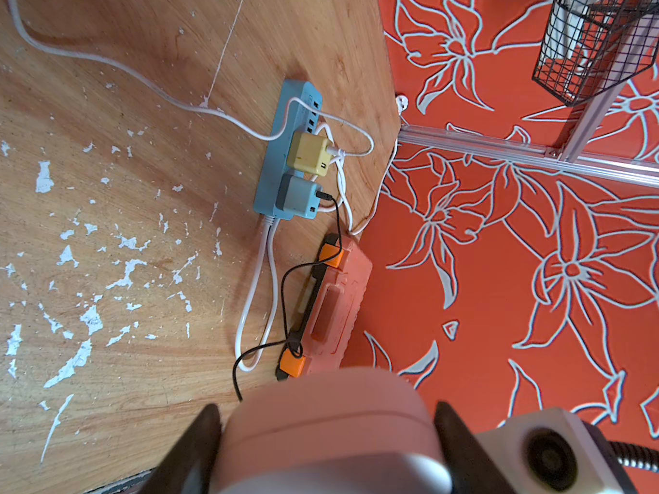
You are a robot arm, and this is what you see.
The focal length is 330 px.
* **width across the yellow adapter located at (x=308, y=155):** 2.0 inches
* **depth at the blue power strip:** 15.6 inches
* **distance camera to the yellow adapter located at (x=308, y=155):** 14.7 inches
